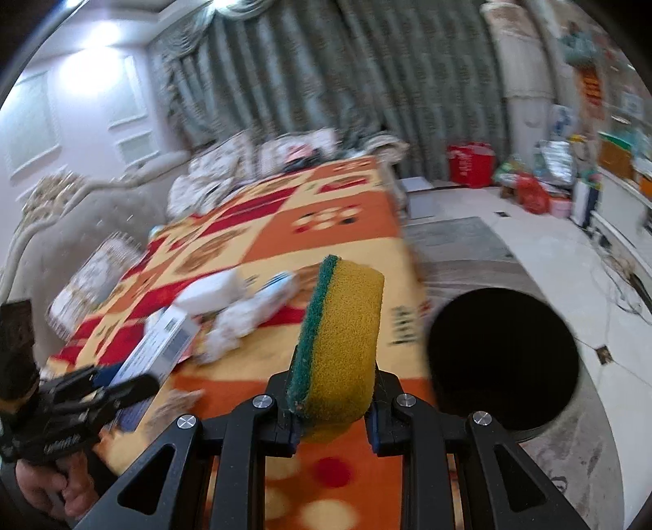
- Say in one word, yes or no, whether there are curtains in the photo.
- Yes
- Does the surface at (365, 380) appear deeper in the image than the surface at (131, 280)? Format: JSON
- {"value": false}
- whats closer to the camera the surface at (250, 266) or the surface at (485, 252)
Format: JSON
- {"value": "surface at (250, 266)"}
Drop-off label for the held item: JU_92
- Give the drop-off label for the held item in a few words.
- JU_92
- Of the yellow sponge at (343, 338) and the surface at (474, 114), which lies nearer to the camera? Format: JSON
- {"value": "yellow sponge at (343, 338)"}
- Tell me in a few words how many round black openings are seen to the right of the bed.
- Just one
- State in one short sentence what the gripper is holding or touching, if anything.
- The gripper is holding a yellow and green sponge.
